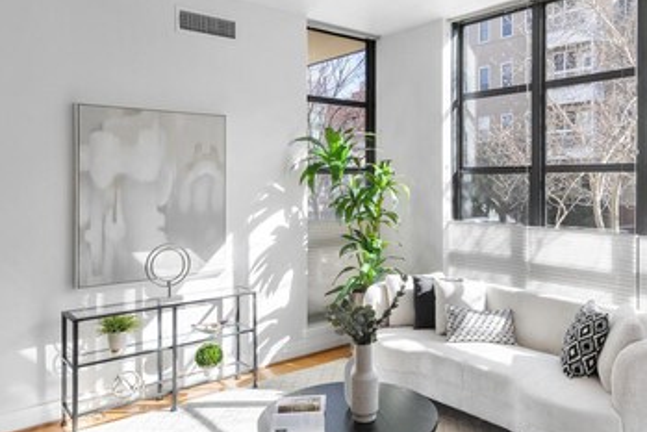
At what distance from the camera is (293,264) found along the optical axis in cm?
483

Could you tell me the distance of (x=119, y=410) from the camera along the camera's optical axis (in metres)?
3.90

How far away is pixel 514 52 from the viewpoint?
4300mm

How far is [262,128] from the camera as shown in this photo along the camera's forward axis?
4.58 meters

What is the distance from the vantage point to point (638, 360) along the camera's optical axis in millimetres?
2375

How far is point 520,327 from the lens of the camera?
140 inches

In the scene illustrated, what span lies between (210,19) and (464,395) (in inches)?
128

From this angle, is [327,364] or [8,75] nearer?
[8,75]

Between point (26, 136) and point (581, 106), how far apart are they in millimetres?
3740

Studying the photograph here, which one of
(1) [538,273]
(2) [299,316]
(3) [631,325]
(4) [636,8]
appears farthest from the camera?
(2) [299,316]

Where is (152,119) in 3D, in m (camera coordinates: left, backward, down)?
(1.16, -3.98, -0.68)

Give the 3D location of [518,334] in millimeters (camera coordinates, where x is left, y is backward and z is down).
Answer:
(-1323, -3563, 799)

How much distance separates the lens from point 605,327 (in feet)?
9.41

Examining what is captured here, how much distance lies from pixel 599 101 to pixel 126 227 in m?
3.43

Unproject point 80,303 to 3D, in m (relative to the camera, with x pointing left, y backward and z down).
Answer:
(1.56, -3.87, 0.56)

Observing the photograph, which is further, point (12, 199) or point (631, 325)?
point (12, 199)

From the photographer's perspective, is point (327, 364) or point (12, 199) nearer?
point (12, 199)

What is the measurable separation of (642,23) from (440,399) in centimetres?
284

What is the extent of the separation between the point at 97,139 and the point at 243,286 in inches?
60.5

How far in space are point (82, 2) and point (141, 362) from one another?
2466 mm

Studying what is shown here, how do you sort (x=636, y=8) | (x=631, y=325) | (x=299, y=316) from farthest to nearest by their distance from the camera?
1. (x=299, y=316)
2. (x=636, y=8)
3. (x=631, y=325)

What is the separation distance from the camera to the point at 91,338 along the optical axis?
3.89m

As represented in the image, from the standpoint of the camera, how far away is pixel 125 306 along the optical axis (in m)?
3.91
